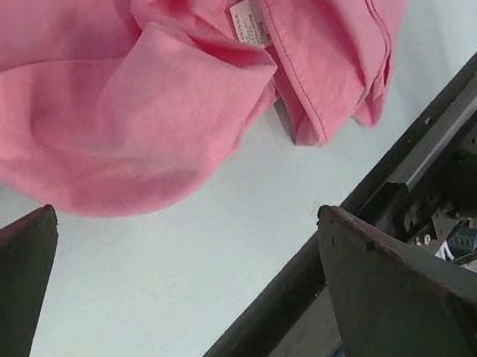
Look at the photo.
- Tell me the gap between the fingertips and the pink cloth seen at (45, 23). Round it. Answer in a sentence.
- The pink cloth seen at (45, 23) is located 12 cm from the end effector's fingertips.
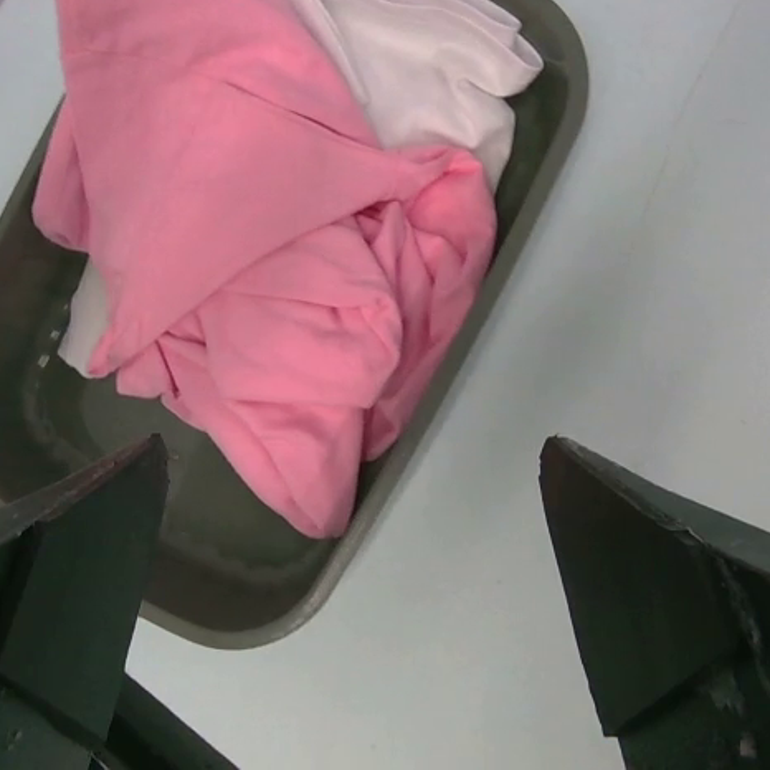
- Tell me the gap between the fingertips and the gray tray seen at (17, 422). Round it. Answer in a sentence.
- The gray tray seen at (17, 422) is located 32 cm from the end effector's fingertips.
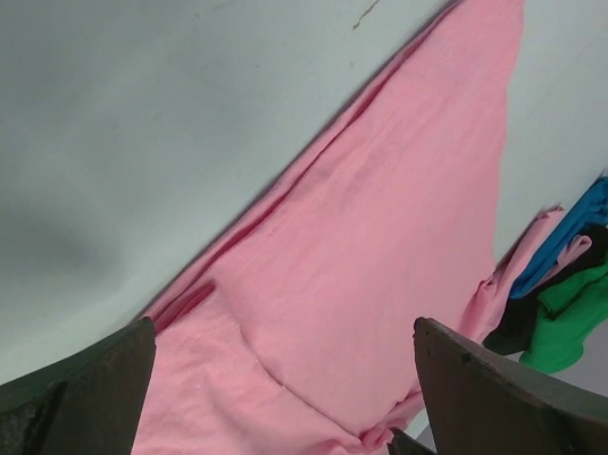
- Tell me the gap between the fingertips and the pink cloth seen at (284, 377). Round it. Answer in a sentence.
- The pink cloth seen at (284, 377) is located 15 cm from the end effector's fingertips.
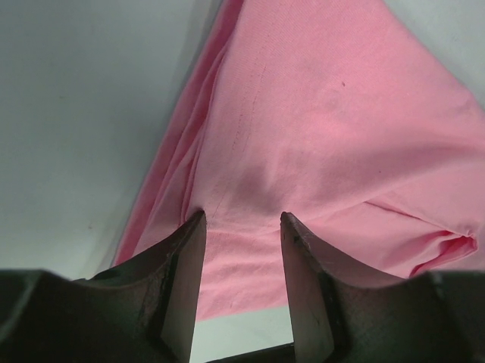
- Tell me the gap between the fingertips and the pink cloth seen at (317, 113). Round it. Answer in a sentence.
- The pink cloth seen at (317, 113) is located 7 cm from the end effector's fingertips.
